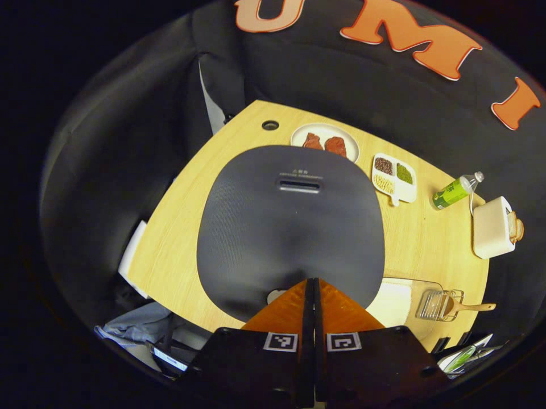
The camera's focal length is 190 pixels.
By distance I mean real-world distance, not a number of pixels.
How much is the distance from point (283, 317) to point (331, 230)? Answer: About 11.5 cm
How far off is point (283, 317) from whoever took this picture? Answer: About 8.7 cm
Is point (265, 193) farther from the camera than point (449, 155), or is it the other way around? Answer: Point (449, 155)
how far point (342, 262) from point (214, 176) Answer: About 42.1 cm
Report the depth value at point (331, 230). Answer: About 17.7 cm
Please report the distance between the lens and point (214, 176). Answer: About 48.0 cm
